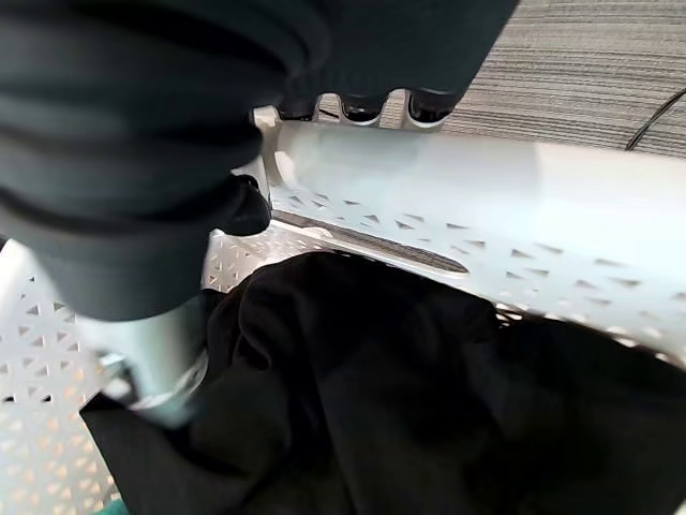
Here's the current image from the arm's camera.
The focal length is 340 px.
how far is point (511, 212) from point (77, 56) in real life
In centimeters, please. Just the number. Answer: 8.3
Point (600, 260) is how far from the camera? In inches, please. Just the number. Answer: 3.0
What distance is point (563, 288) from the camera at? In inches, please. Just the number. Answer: 4.0
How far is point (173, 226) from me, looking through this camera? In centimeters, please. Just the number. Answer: 6.2
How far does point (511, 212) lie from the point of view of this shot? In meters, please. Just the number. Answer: 0.079
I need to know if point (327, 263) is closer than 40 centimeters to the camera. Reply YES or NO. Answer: YES
